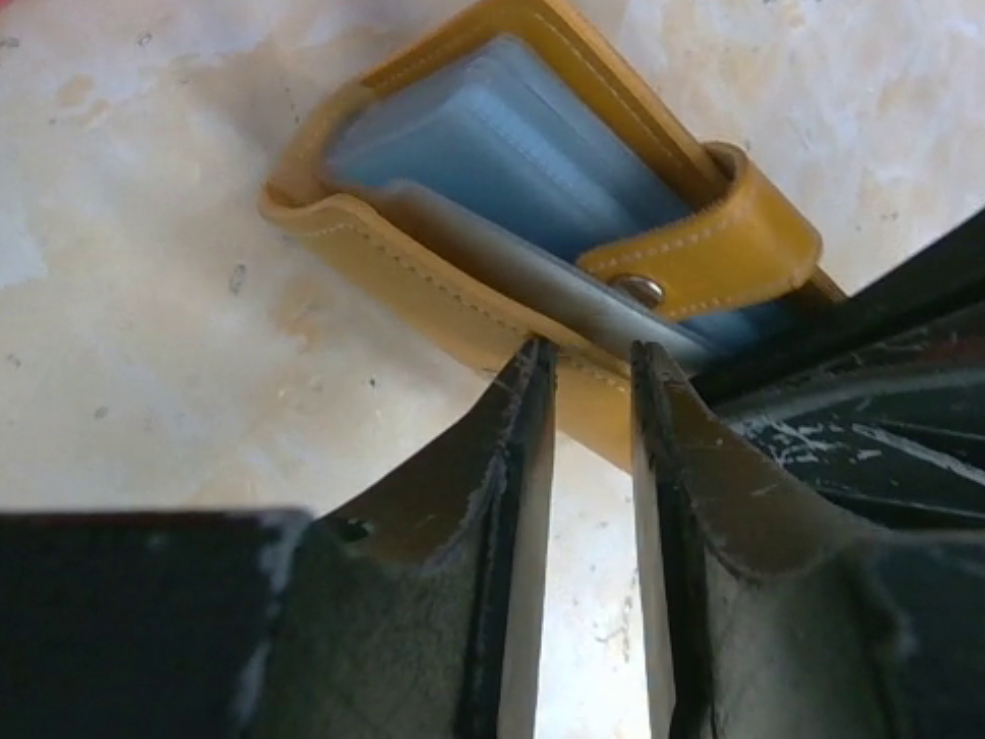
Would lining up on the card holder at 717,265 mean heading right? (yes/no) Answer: yes
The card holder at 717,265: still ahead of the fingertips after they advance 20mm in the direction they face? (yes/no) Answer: no
